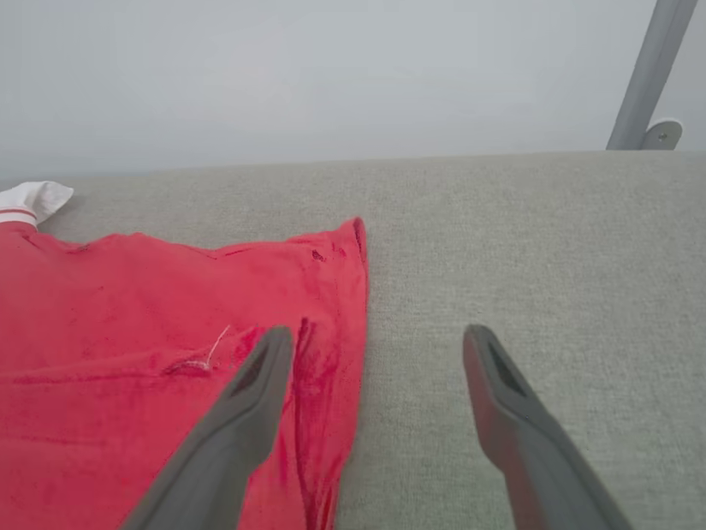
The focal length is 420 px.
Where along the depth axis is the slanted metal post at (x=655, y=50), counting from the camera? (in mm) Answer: 452 mm
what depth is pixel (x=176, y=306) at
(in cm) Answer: 25.3 cm
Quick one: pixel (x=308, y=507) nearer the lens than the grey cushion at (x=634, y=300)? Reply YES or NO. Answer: YES
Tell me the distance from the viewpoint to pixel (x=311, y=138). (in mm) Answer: 543 mm
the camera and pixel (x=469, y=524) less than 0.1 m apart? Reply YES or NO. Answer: NO
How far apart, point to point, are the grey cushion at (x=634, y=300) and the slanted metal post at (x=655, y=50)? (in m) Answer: 0.383 m
